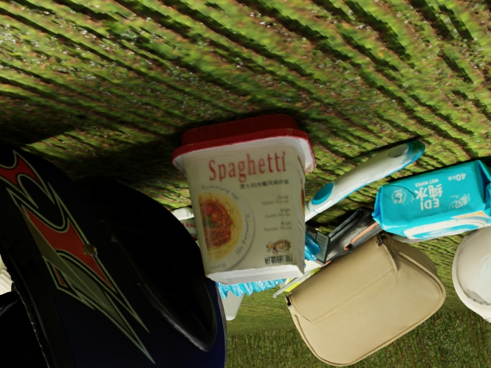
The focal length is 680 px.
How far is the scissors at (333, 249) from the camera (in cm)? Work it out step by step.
Opposite edges: (273, 295), (380, 226)
Physical size across the view ≈ 17.1 cm
Size in pixels = sqrt((380 - 273)^2 + (295 - 226)^2) = 127 px
Depth = focal length * physical size / size in pixels = 680 * 17.1 / 127 = 91.6 cm
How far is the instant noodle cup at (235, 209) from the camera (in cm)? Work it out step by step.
Opposite edges: (246, 117), (246, 283)
Physical size across the view ≈ 14.3 cm
Size in pixels = 283 - 117 = 166 px
Depth = focal length * physical size / size in pixels = 680 * 14.3 / 166 = 58.6 cm
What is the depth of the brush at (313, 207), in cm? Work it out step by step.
Opposite edges: (241, 296), (413, 140)
Physical size across the view ≈ 25.1 cm
Size in pixels = sqrt((413 - 241)^2 + (296 - 140)^2) = 232 px
Depth = focal length * physical size / size in pixels = 680 * 25.1 / 232 = 73.6 cm
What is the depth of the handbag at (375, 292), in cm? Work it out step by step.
Opposite edges: (301, 338), (431, 260)
Physical size across the view ≈ 21.2 cm
Size in pixels = sqrt((431 - 301)^2 + (338 - 260)^2) = 152 px
Depth = focal length * physical size / size in pixels = 680 * 21.2 / 152 = 94.8 cm
